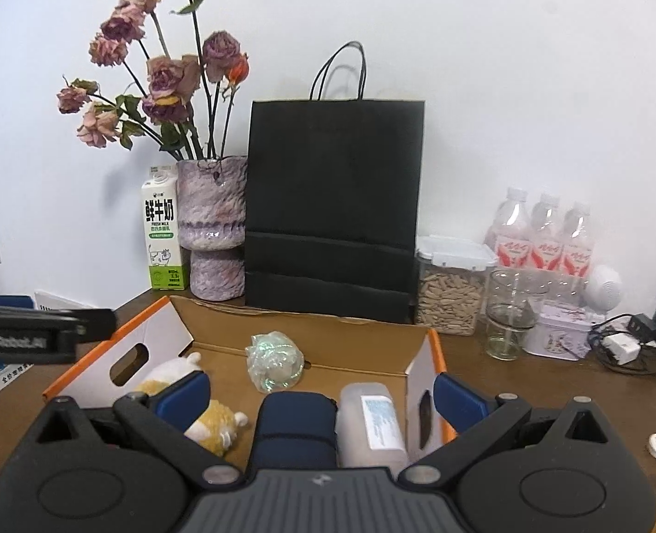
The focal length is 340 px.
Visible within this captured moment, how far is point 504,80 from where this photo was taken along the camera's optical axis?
452mm

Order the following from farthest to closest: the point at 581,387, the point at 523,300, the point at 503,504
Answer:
the point at 523,300 → the point at 581,387 → the point at 503,504

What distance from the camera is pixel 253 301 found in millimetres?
548

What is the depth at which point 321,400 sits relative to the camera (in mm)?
311

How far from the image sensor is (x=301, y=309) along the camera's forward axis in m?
0.532

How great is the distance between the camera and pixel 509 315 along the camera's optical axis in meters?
0.442

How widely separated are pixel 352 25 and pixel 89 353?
61.0 cm

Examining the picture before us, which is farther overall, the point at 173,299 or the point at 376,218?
the point at 376,218

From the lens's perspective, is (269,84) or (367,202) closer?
(367,202)

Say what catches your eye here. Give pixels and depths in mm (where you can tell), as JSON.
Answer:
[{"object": "brown cardboard box", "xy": [303, 361]}, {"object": "matt black paper bag", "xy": [333, 208], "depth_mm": 480}]

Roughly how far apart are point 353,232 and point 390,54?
31.4 centimetres

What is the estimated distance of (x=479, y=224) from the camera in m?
0.541

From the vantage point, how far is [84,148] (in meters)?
0.696

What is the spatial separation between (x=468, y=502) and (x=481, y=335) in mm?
490

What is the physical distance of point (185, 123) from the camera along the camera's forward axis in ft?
1.463

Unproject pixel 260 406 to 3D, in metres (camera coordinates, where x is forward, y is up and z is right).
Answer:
(0.307, -0.133, -0.065)

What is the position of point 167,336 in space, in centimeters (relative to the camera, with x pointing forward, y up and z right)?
(38.6, -8.4, -19.9)

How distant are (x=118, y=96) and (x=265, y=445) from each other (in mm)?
572
